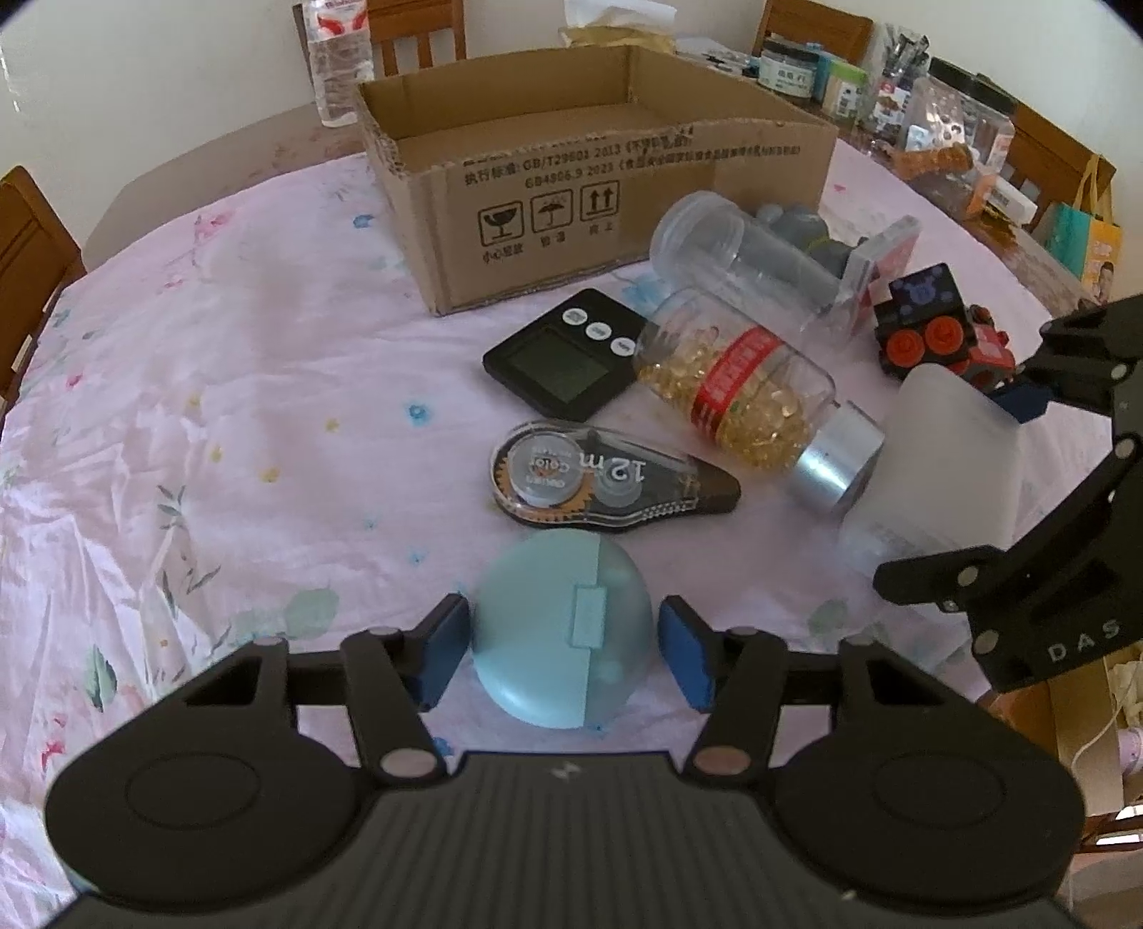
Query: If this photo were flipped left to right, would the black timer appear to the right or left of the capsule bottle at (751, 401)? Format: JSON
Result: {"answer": "right"}
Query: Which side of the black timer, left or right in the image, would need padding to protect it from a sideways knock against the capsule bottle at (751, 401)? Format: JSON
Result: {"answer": "right"}
